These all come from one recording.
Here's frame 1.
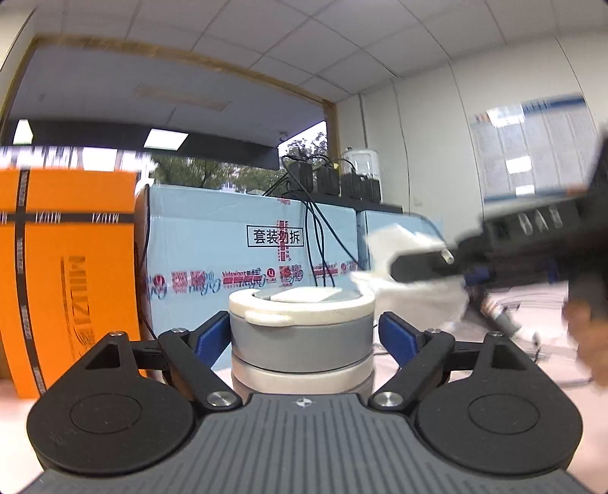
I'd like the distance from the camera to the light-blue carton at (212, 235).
16.9 inches
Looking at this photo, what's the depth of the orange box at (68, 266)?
10.0 inches
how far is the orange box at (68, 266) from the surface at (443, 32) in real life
110.0 inches
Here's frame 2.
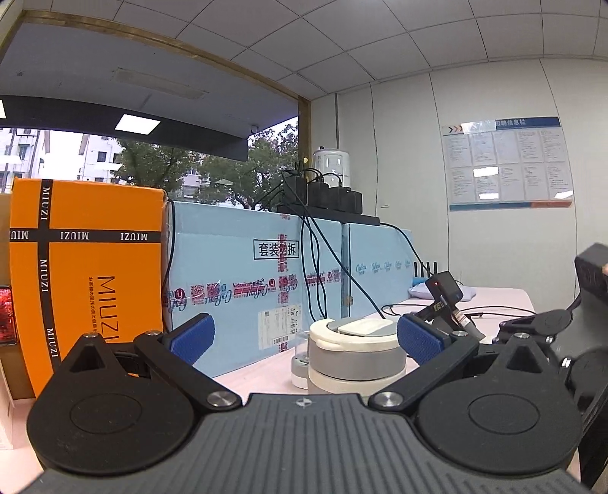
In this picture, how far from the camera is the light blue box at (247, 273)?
19.8 inches
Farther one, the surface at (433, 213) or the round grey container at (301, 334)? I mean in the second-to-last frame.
the surface at (433, 213)
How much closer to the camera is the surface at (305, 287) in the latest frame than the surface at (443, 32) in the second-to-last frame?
41.6 inches
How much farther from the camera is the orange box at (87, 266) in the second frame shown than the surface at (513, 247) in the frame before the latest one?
6.1 inches
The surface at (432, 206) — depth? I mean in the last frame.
94.4 inches
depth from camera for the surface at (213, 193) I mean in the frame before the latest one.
17.0 inches
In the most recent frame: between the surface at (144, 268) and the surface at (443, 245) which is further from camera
the surface at (443, 245)
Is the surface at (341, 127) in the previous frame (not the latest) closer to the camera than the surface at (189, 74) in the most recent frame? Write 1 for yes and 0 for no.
0
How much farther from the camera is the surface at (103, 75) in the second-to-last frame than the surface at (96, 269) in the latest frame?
64.6 inches
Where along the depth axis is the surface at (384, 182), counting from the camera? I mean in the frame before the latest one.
109.5 inches
